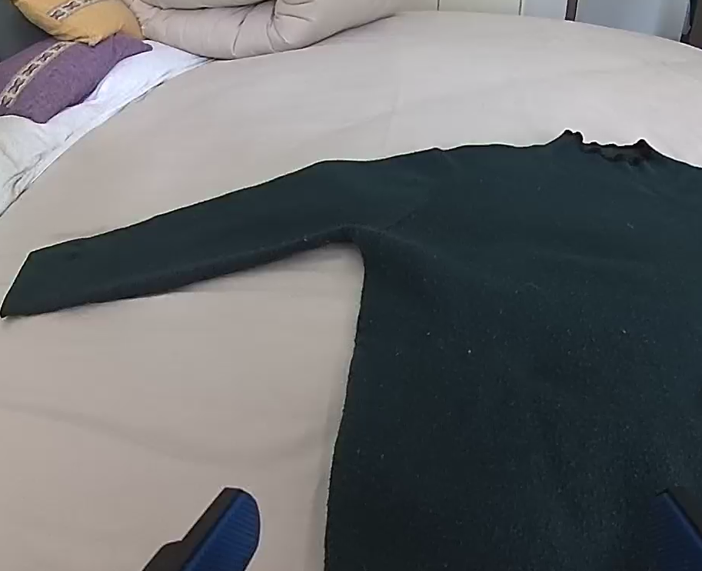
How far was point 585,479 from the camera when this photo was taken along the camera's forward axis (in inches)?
7.35

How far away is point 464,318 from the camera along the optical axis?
11.03 inches

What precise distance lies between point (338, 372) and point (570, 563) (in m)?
0.169

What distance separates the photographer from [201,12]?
3.375 feet

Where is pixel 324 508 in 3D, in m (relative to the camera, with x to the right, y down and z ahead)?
(-0.017, 0.109, 0.215)

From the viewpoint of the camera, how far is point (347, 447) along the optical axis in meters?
0.227

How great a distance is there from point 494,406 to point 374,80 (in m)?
0.640

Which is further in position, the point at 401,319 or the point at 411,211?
the point at 411,211

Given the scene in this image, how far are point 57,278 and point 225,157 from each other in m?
0.247

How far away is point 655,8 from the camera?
8.576 ft

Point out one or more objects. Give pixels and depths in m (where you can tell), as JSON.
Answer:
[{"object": "purple pillow", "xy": [53, 78]}, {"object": "yellow pillow", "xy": [76, 9]}, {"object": "bed", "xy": [68, 436], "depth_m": 0.269}, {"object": "dark green long-sleeved sweater", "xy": [607, 359], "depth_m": 0.238}]

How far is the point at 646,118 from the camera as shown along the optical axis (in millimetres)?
555

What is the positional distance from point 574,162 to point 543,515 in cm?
36.6

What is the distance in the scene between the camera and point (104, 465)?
249 millimetres

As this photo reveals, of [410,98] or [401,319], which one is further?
[410,98]

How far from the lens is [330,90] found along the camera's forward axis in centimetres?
70.2

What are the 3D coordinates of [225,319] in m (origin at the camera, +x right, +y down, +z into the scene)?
(-0.091, 0.022, 0.330)
